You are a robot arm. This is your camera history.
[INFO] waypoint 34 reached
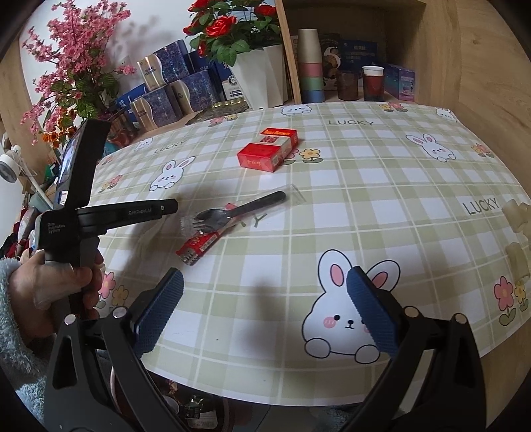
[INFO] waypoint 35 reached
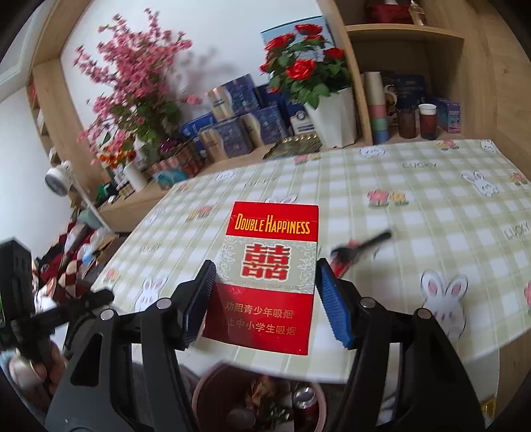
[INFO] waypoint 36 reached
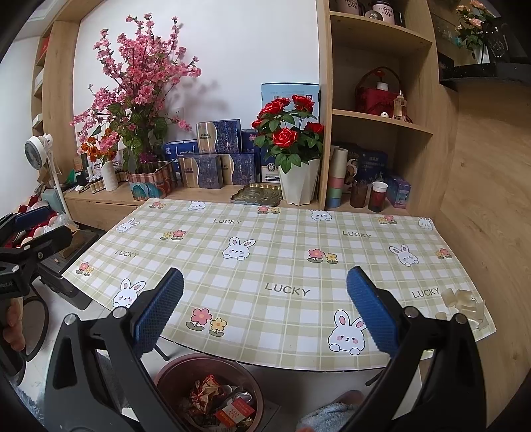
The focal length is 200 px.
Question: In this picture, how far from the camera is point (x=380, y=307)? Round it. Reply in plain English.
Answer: From the viewpoint of this photo, point (x=380, y=307) is 7 centimetres away.

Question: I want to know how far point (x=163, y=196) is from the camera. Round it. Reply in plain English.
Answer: Point (x=163, y=196) has a depth from the camera of 92 centimetres.

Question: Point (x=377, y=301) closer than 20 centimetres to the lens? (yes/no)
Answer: Yes

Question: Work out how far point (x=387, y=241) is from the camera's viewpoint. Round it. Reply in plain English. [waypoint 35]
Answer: Point (x=387, y=241) has a depth from the camera of 26 centimetres.

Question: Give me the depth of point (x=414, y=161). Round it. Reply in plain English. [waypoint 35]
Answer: The distance between the lens and point (x=414, y=161) is 38 centimetres.

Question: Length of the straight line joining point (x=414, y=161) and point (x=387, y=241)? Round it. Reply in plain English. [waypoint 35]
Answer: From point (x=414, y=161) to point (x=387, y=241) it is 27 centimetres.

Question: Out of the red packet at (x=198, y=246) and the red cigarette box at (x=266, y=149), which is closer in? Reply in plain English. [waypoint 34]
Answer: The nearer to the camera, of the red packet at (x=198, y=246) and the red cigarette box at (x=266, y=149), is the red packet.

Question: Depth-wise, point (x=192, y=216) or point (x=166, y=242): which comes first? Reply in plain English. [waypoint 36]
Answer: Point (x=192, y=216) and point (x=166, y=242) differ in depth, and the closer of them is point (x=166, y=242).

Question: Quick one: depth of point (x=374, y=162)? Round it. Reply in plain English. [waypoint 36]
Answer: Point (x=374, y=162) is at a depth of 88 centimetres.

